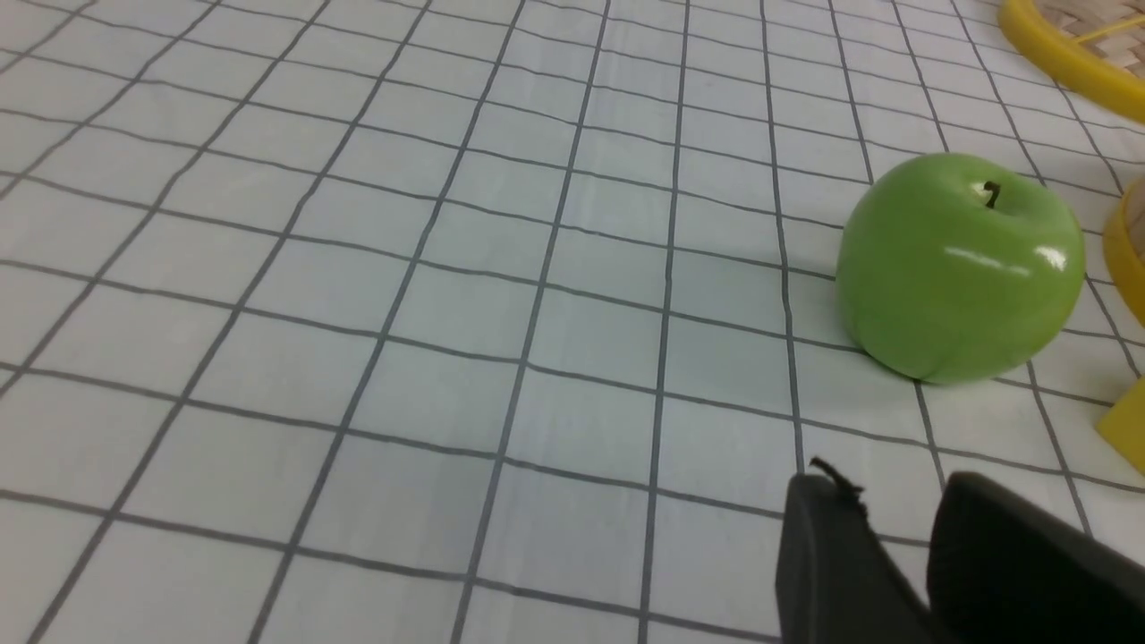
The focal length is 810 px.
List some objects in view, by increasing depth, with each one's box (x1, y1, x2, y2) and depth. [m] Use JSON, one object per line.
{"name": "green apple", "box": [836, 154, 1085, 383], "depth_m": 0.259}
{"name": "yellow object", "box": [998, 0, 1145, 123], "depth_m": 0.507}

